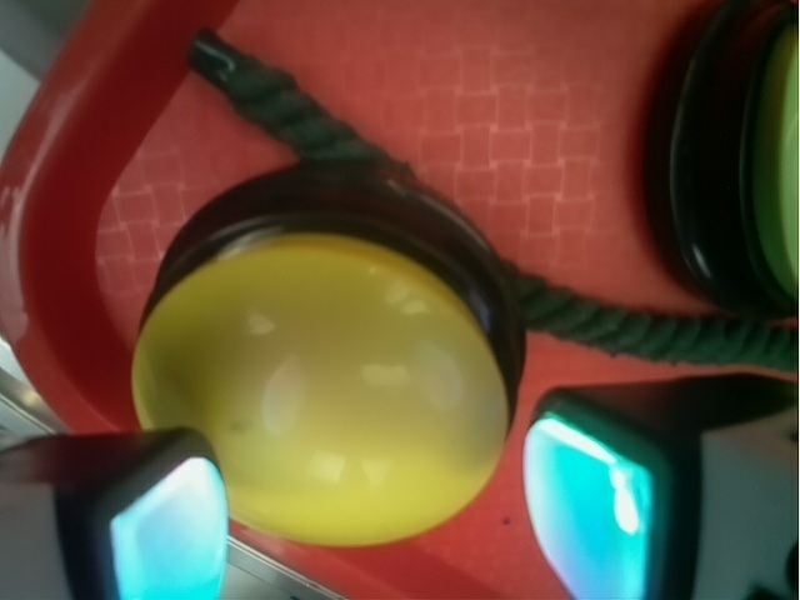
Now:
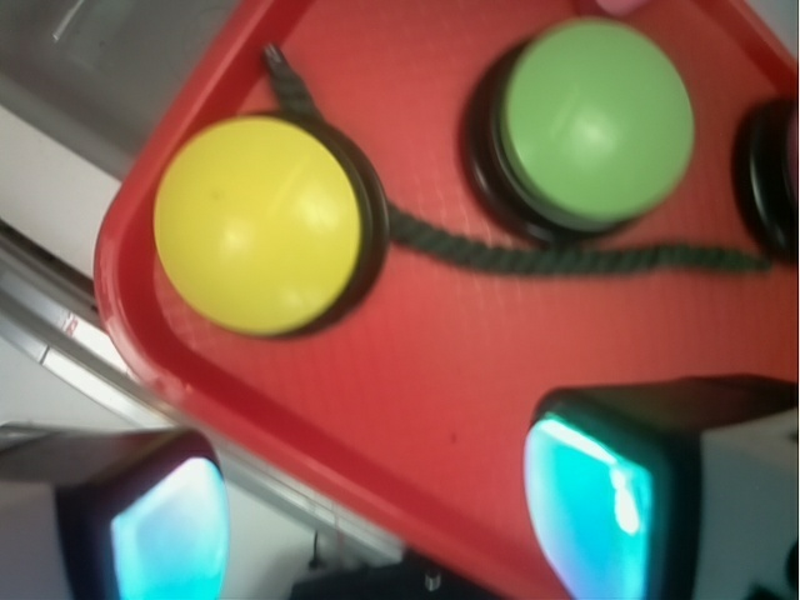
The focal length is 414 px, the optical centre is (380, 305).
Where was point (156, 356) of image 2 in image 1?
[100, 398]
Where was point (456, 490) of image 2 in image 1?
[491, 567]
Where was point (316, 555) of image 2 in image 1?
out of view
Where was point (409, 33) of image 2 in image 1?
out of view
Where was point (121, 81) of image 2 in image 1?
out of view
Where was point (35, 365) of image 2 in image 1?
out of view
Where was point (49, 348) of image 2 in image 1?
out of view
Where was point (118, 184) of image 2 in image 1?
[37, 90]
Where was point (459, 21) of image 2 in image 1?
out of view
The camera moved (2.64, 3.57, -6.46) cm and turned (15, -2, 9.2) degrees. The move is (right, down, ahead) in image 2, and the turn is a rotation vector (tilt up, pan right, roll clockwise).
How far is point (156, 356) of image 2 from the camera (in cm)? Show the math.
In image 1: (100, 398)
Lens distortion: too large to triangulate
Estimated depth: about 14.9 cm
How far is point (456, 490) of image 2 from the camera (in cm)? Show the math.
In image 1: (491, 567)
Lens distortion: too large to triangulate
Estimated depth: about 17.2 cm
